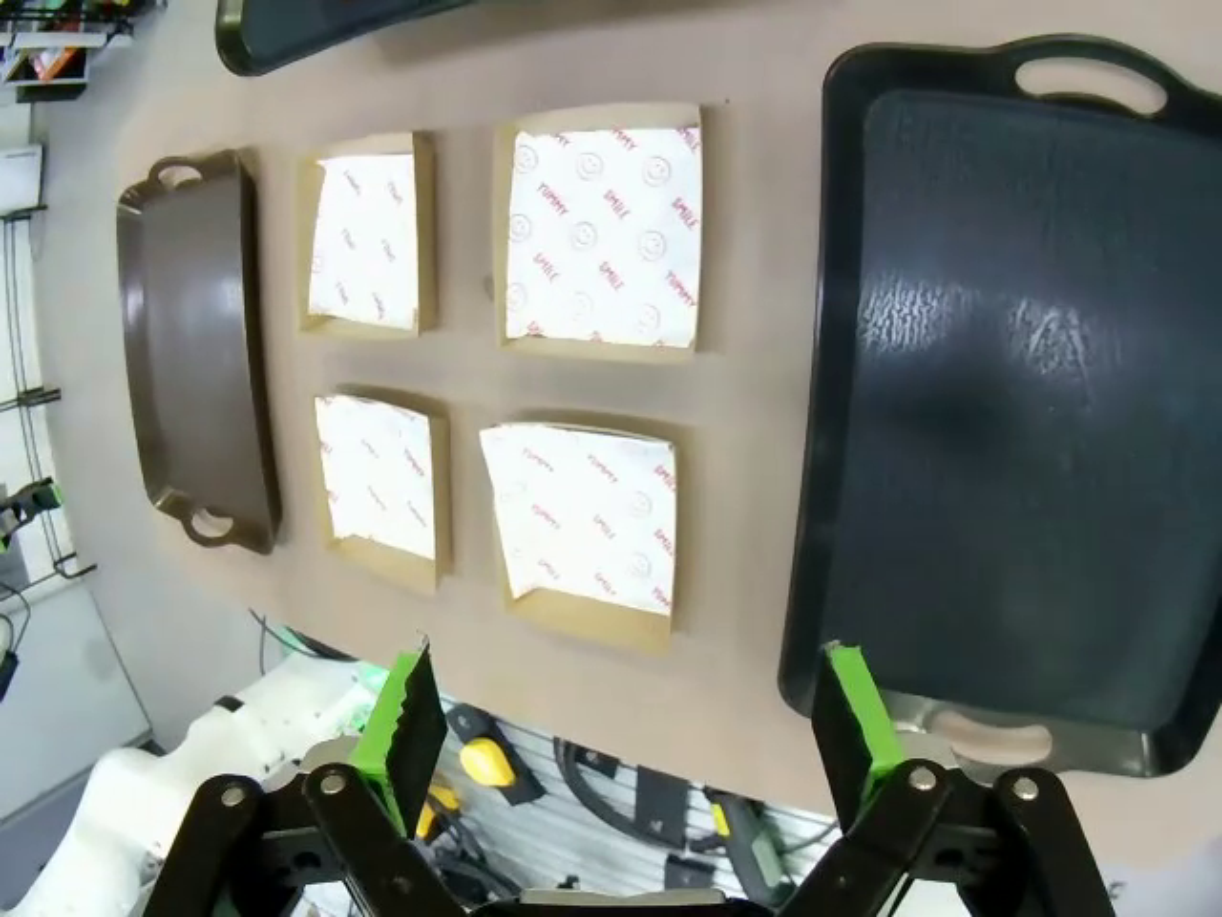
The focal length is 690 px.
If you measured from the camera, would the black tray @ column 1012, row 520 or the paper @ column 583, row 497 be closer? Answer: The black tray sits closer.
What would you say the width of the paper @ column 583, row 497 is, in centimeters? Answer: It measures about 12.2 centimetres.
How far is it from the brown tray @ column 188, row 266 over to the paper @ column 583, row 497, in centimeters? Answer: Around 50.2 centimetres, point to point.
